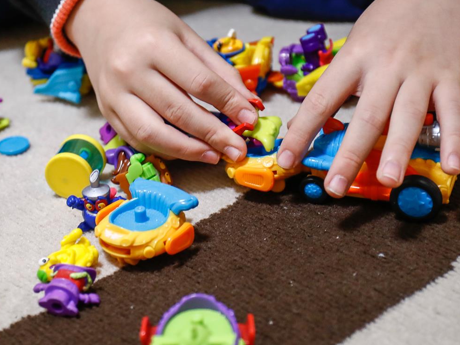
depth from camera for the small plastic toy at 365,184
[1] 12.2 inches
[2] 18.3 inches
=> [2]
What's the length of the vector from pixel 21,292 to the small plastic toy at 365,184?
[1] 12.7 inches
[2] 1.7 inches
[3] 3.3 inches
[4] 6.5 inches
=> [4]
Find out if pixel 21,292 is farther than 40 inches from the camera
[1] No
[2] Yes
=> [1]
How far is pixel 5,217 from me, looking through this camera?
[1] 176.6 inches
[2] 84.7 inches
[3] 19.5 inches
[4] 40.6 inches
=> [3]
